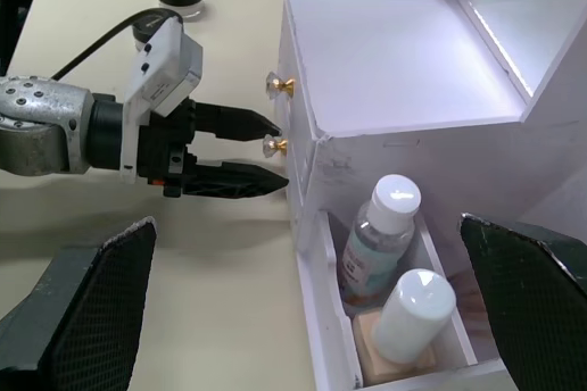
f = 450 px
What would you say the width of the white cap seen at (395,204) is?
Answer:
around 2.0 cm
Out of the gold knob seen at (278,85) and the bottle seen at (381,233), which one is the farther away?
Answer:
the gold knob
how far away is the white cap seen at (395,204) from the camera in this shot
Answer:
around 20.4 cm
